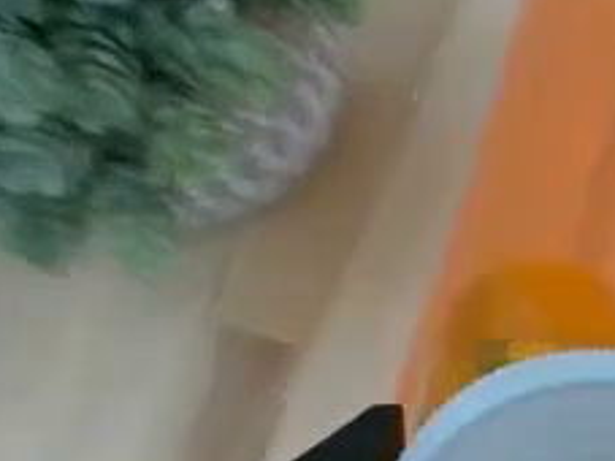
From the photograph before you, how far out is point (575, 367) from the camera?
80mm

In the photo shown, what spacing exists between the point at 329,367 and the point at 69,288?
10.1 centimetres

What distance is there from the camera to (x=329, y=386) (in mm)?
260

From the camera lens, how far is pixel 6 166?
20.5 centimetres

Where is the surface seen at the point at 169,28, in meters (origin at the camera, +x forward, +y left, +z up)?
(0.205, 0.028, 0.043)

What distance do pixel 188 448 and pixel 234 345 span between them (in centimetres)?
3.3

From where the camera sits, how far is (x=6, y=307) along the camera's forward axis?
1.065 ft

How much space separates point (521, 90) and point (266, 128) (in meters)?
0.082

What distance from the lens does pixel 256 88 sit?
203 millimetres

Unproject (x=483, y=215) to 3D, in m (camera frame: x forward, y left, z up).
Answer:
(0.258, -0.052, 0.005)

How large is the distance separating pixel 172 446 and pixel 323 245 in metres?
0.075

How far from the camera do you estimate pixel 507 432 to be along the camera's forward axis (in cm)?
8.1

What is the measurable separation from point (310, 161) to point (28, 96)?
9.7cm

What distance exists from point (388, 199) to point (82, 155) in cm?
10.0

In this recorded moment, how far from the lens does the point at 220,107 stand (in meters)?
0.203

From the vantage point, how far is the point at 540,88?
26.7 centimetres

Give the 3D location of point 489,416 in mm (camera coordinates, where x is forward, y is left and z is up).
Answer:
(81, -17, -18)

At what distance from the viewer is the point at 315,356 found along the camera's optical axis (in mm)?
266
